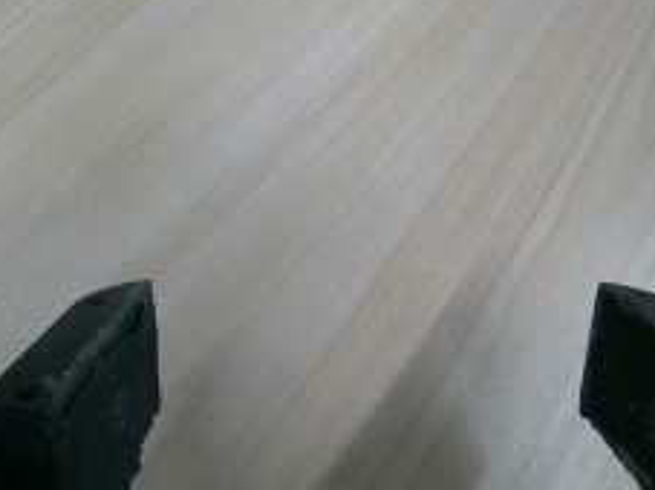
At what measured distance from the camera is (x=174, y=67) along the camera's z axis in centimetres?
14.8

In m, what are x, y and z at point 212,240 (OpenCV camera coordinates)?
(-0.024, -0.001, 0.133)

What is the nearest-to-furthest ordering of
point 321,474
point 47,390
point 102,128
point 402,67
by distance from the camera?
point 47,390 → point 321,474 → point 102,128 → point 402,67

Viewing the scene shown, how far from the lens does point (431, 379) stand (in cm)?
12.9

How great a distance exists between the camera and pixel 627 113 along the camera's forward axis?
0.542 feet

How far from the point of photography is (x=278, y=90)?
0.493 feet

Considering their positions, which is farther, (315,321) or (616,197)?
(616,197)

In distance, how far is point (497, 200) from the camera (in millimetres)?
148

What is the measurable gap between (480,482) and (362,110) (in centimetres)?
8.7

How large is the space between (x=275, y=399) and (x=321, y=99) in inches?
2.82

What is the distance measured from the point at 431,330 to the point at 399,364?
1.1 cm

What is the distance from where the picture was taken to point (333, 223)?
13.9 centimetres

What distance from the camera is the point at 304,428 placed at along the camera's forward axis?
0.121 meters

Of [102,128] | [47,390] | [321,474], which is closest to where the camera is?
[47,390]

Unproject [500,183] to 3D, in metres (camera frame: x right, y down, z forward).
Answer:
(0.041, -0.015, 0.150)

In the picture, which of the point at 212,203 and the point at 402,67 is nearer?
the point at 212,203

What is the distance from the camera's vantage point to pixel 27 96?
13.9 cm

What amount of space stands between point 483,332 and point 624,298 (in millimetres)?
51

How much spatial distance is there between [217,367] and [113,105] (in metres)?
0.064

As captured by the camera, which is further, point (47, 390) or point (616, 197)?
point (616, 197)

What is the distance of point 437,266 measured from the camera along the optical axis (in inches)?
5.48

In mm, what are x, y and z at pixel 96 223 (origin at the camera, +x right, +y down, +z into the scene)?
(-48, -4, 130)

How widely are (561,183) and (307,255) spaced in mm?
66
